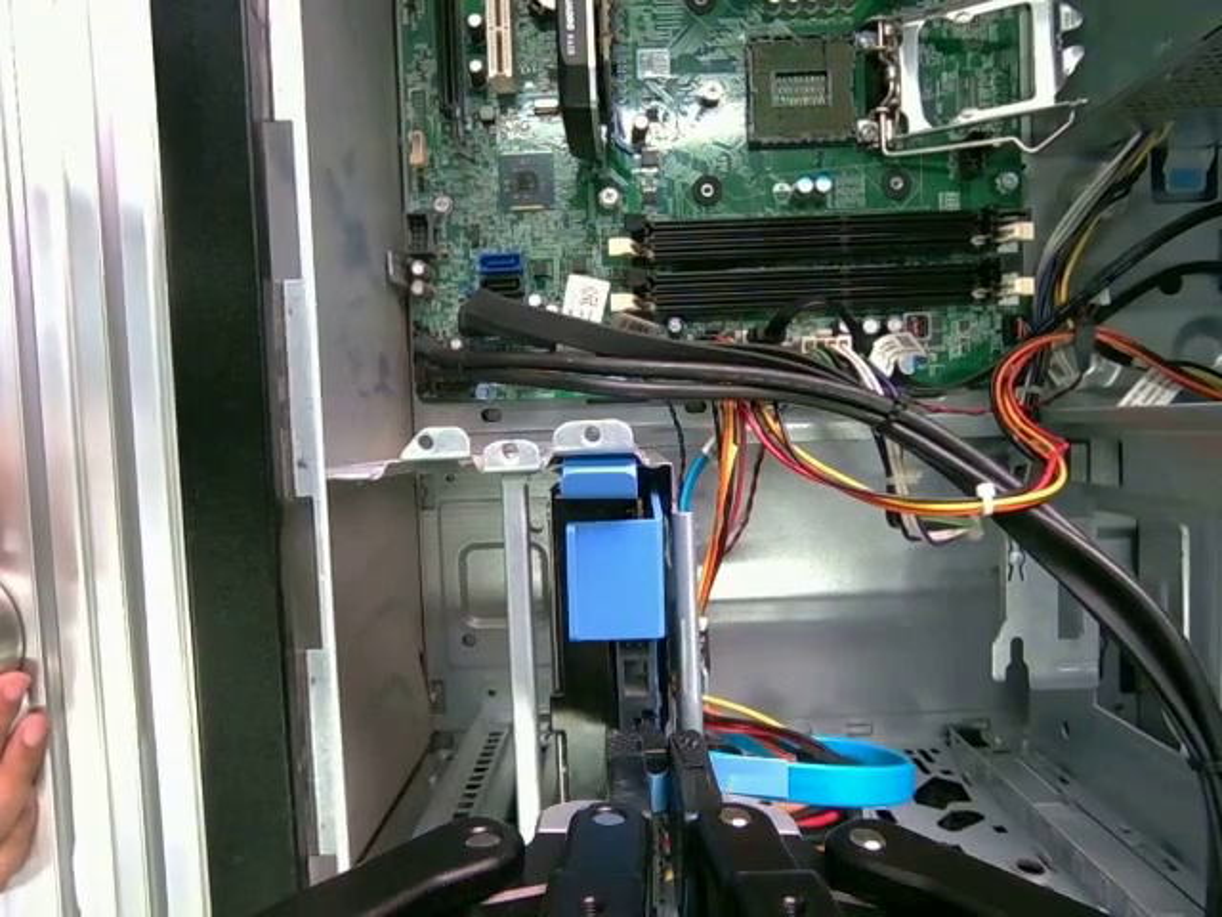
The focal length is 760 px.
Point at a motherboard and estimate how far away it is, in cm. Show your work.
Pixel: (659, 167)
Edge pixels: (405, 192), (1024, 192)
Size in pixels = 1024 − 405 = 619 px
Actual size ≈ 24.5 cm
Depth = focal length × actual size / size in pixels = 760 × 24.5 / 619 = 30.1 cm
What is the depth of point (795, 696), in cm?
32.4
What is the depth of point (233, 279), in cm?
14.7
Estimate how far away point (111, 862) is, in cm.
33.3
